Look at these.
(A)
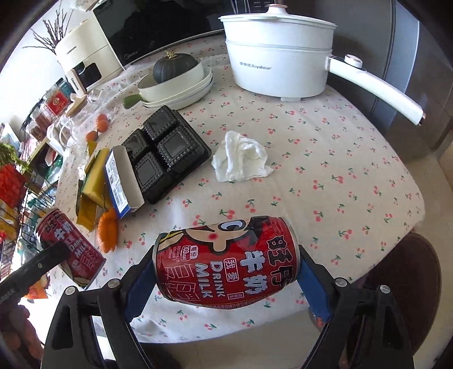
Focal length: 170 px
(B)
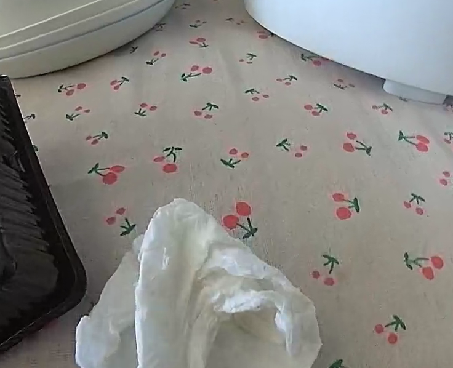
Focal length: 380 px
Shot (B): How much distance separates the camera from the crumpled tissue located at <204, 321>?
9.6 cm
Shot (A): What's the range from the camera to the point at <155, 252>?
9.6 cm
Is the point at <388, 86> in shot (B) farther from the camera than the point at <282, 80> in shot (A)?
No
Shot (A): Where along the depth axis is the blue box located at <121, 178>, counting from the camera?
19.2 cm
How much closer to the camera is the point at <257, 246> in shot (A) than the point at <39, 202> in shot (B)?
2.1 cm
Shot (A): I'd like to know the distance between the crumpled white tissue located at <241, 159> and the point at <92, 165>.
23.9 cm
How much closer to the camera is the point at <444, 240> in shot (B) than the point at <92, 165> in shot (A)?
8.0 cm
